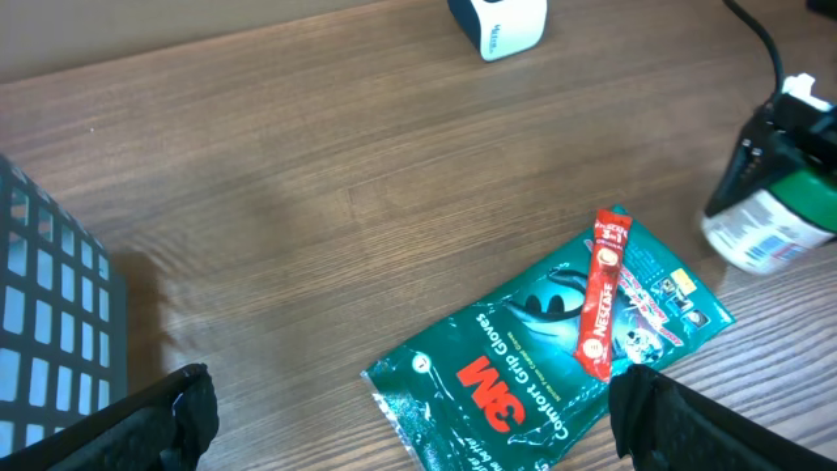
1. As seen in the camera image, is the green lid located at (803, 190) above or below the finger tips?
The green lid located at (803, 190) appears above the finger tips in the camera image.
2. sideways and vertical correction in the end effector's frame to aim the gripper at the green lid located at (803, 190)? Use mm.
Move 270mm right and 28mm down.
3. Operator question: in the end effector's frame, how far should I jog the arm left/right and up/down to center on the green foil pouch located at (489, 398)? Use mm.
Move 55mm right and 185mm down.
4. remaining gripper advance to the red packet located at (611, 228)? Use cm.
Something like 28.0cm.
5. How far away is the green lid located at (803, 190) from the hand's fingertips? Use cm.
Something like 34.2cm.
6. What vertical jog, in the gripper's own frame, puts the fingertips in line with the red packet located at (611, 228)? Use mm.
Shift 91mm down.
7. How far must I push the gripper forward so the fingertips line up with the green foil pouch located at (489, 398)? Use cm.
Looks like 16.9cm.
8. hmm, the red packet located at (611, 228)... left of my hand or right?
Pretty sure it's right.
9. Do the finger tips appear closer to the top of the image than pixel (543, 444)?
Yes.
